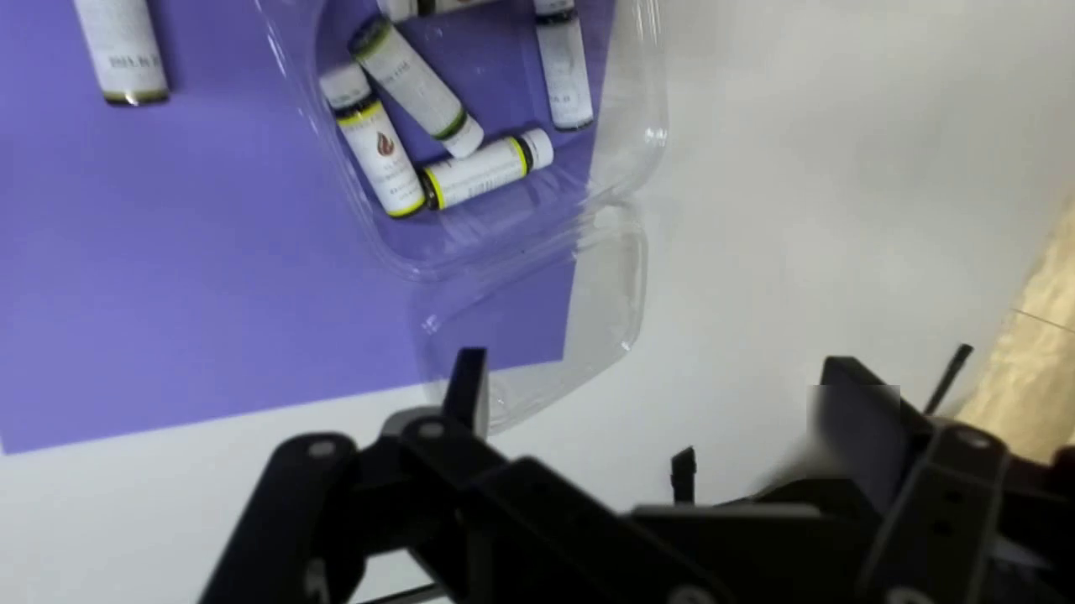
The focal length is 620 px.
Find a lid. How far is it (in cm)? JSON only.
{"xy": [599, 250], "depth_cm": 44.1}
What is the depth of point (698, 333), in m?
0.537
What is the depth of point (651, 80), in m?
0.404
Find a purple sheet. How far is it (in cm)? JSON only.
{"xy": [203, 303], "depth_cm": 32.1}
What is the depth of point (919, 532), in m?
0.084
